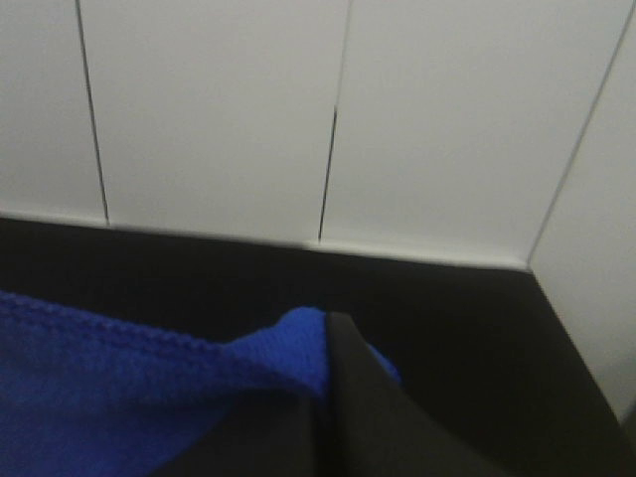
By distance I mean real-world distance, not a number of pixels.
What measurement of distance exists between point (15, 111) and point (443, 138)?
0.523 meters

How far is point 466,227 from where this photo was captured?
0.672 m

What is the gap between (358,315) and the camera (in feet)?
1.939

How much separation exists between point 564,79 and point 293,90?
30.8cm

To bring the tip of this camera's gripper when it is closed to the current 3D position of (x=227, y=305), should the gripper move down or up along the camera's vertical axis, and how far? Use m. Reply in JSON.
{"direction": "down", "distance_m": 0.067}

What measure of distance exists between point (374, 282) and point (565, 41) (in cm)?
35.4

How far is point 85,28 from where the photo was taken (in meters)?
0.563

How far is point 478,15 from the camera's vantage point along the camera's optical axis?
539mm

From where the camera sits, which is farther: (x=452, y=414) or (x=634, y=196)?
(x=634, y=196)

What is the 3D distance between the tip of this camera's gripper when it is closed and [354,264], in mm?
562

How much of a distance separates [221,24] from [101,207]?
0.298 meters

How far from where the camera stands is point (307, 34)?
555 millimetres

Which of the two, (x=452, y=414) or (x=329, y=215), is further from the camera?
(x=329, y=215)

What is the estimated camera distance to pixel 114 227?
69.0cm

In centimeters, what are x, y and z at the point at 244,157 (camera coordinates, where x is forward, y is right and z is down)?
(63.3, -9.3, -8.1)

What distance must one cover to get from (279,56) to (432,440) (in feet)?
1.799

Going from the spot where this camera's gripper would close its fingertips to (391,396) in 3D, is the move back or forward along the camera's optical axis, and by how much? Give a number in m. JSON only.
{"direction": "back", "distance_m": 0.039}

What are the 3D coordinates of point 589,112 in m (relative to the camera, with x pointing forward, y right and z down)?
(0.583, 0.315, -0.126)

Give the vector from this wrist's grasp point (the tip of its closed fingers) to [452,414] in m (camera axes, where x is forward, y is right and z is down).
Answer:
(0.360, 0.129, 0.155)

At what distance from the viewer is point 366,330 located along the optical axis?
22.41 inches

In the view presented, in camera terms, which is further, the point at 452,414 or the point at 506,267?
the point at 506,267

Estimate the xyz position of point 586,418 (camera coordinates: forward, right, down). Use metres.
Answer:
(0.497, 0.266, 0.195)

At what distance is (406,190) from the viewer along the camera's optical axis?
0.647m

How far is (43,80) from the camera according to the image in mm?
592

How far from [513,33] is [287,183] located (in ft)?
1.029
